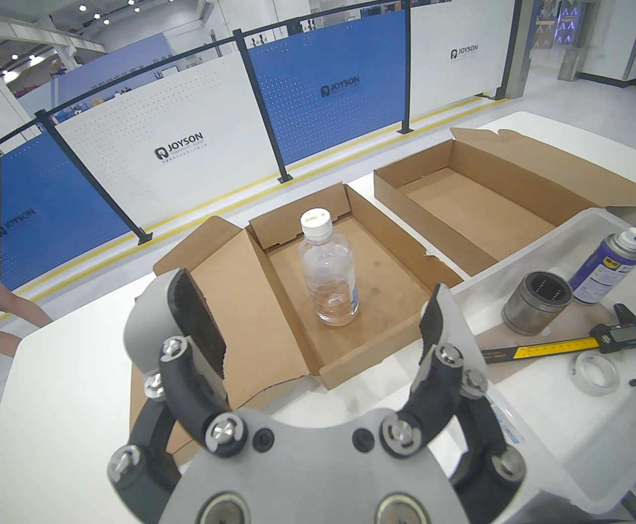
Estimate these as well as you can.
Find the difference in distance from the camera, point (357, 130) versus the box located at (387, 279). Report lengths in cm.
205.8 cm.
How long would a straight line from the bottle located at (329, 279) to the box located at (387, 279) be in cm?
16.0 cm.
Point (339, 99) is how far from the camera in cm?
218.0 cm.
hey which is further back, the bottle located at (329, 279) or point (342, 442)
The bottle located at (329, 279).
Checking: how far is point (118, 377) from my camera right now in cm?
37.4 cm.
How much extra distance from the camera does point (465, 76) have compared with point (430, 189) in cm?
195.2 cm.
Could you estimate how far point (273, 190) is from the camera in cm?
228.3 cm.
